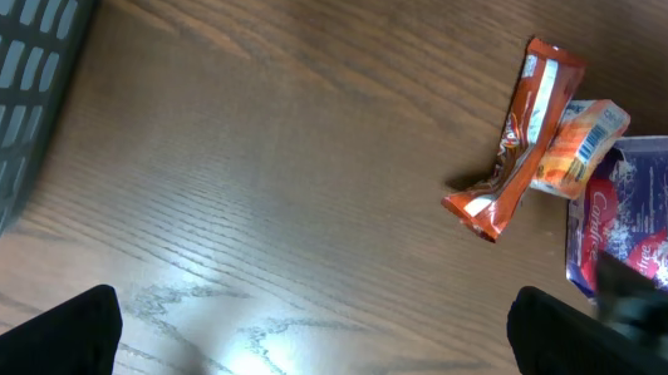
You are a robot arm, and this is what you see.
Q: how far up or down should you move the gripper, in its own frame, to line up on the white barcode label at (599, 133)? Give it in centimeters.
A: 3.7 centimeters down
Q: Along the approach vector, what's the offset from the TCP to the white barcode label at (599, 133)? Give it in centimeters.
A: 20.6 centimeters
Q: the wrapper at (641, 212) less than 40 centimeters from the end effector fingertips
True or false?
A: True
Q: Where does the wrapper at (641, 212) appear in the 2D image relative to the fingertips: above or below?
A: Above
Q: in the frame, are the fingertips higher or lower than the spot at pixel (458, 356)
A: Higher
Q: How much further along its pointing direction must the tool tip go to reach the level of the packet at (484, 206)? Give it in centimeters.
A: 19.7 centimeters
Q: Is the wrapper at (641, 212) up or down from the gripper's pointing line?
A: Down
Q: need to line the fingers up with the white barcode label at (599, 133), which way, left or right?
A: Right
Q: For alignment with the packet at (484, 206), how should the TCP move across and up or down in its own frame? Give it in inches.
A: 5.2 inches right, then 3.7 inches down
